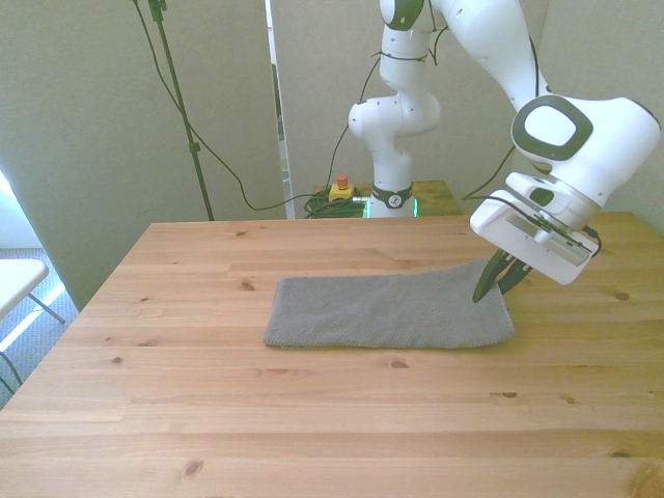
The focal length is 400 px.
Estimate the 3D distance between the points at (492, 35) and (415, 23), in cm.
18.9
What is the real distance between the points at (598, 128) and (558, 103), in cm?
6.2
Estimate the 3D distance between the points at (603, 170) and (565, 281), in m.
0.186
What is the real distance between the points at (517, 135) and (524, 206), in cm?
11.4
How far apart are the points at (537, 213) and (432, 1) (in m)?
0.444
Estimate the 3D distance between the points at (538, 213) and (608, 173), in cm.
9.7
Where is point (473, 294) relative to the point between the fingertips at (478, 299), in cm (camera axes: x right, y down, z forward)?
-1.2, -1.0, -0.8
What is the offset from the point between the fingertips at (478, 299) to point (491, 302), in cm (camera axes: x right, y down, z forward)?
1.7, 0.4, -1.0
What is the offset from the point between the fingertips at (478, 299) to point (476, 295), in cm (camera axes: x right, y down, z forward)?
-1.0, -0.9, -1.7
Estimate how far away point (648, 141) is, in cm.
52.1
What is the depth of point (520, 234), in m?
0.600
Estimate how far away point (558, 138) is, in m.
0.558
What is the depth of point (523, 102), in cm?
70.4
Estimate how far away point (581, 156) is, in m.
0.553
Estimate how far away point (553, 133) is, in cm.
56.1
